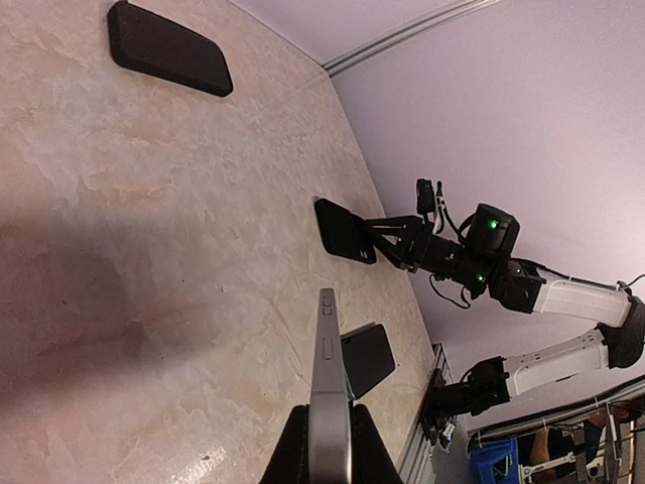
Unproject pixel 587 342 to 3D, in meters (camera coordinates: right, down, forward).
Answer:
(0.448, 0.169, 0.474)

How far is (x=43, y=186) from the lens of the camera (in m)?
0.155

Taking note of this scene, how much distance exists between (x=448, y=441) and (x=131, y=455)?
65.8 cm

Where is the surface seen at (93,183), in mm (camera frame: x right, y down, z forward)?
(-142, -37, 187)

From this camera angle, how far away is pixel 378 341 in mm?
468

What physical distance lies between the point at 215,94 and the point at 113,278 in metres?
0.232

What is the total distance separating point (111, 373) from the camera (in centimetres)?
15.9

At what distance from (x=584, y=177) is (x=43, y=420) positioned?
0.900 m

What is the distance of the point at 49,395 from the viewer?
0.124 m

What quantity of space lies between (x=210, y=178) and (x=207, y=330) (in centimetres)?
13.0

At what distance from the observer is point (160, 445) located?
0.166 m

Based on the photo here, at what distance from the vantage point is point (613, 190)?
600 millimetres

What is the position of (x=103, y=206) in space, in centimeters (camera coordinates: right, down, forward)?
(-13.5, -2.2, 19.0)

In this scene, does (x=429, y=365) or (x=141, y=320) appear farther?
(x=429, y=365)

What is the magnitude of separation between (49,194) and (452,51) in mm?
843

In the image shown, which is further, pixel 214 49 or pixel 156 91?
pixel 214 49

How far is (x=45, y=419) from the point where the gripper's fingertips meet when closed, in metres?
0.138

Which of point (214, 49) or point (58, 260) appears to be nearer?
point (58, 260)

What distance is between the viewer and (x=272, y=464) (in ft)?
0.211

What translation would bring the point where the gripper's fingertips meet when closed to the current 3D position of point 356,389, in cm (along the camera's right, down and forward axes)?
(3.5, 11.3, 28.0)

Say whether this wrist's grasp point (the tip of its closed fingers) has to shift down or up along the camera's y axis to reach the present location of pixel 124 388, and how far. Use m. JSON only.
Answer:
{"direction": "down", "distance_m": 0.029}

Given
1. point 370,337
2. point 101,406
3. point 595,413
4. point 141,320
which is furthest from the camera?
point 595,413

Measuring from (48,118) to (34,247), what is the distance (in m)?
0.085

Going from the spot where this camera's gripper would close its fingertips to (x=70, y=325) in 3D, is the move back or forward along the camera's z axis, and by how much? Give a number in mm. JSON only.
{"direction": "forward", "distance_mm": 54}

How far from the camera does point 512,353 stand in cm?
73.3

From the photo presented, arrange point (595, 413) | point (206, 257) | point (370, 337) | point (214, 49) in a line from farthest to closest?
point (595, 413), point (370, 337), point (214, 49), point (206, 257)

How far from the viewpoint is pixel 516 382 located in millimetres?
522
